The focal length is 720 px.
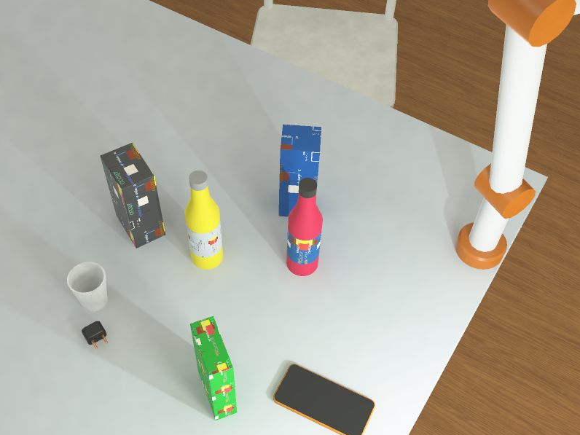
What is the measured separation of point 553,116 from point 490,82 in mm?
270

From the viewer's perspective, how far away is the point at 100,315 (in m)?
1.28

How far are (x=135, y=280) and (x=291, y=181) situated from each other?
0.34 meters

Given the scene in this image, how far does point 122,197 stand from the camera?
125.8 cm

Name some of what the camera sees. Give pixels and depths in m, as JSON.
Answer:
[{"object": "box", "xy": [296, 162], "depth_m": 1.297}, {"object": "charger", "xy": [94, 333], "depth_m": 1.235}, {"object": "bottle", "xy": [304, 231], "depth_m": 1.234}]

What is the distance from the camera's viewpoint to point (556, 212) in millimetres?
2397

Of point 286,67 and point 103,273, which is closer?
point 103,273

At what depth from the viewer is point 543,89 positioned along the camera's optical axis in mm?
2755

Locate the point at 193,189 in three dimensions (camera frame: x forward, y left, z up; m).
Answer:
(1.187, 0.159, 0.047)

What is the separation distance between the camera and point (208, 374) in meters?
1.04

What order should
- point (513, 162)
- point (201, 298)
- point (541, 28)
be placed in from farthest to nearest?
point (201, 298)
point (513, 162)
point (541, 28)

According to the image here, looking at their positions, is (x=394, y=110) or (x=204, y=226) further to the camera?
(x=394, y=110)

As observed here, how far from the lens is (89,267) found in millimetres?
1268

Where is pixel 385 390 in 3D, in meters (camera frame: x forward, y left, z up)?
(1.214, -0.161, -0.290)

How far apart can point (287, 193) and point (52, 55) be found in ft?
2.38

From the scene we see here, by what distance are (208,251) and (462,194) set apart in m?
0.54

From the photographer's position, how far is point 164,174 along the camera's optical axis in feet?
4.87

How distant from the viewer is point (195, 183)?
117.4 cm
